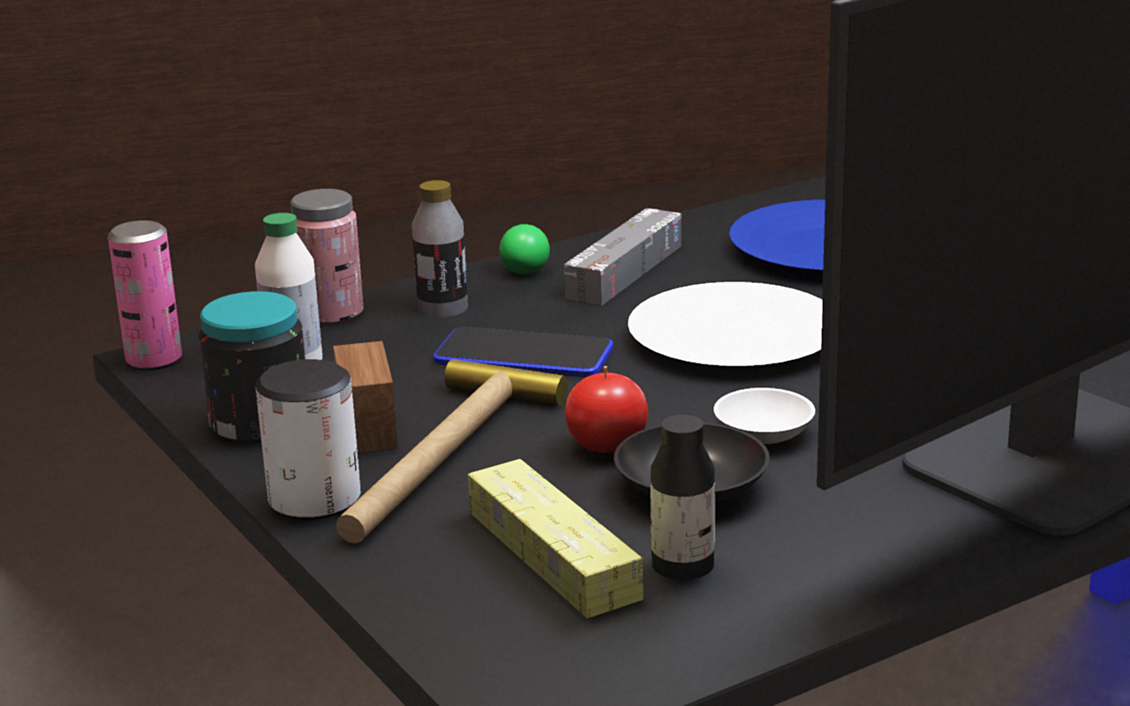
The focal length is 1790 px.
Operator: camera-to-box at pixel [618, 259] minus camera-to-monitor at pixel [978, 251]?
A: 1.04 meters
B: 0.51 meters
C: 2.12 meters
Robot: B: 0.51 meters
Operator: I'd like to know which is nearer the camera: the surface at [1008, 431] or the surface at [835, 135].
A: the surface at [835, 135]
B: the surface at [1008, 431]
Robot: A: the surface at [835, 135]
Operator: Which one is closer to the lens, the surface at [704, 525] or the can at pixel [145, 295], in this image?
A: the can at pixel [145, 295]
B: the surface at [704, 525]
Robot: B: the surface at [704, 525]
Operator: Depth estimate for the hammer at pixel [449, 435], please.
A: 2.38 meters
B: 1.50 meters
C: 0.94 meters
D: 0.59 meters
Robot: B: 1.50 meters
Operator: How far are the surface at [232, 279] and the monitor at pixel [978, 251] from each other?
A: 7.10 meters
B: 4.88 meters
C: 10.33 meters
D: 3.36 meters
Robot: D: 3.36 meters
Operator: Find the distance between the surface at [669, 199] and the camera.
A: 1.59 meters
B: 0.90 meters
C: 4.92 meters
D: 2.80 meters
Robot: C: 4.92 meters
